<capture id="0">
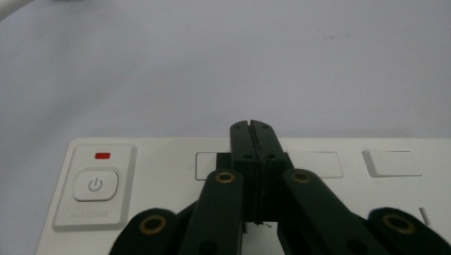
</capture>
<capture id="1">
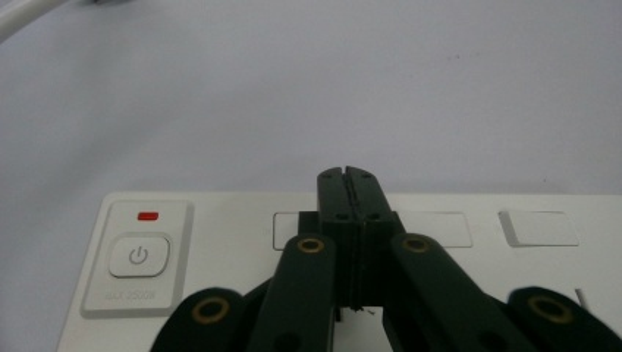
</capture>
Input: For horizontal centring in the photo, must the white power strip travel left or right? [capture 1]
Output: right
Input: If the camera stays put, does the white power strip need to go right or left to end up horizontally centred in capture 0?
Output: right
